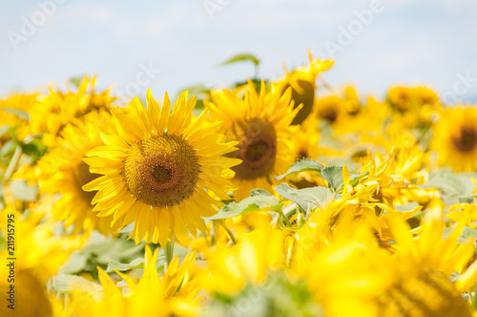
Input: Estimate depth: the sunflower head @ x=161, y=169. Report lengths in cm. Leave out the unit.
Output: 93.0
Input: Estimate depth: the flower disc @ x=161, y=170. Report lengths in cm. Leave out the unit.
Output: 92.8
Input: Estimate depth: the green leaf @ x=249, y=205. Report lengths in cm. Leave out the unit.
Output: 79.6
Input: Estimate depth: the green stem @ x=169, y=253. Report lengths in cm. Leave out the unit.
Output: 86.3
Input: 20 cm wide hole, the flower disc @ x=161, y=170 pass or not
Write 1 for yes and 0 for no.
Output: 1
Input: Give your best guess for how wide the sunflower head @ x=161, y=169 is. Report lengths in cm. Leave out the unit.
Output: 19.8
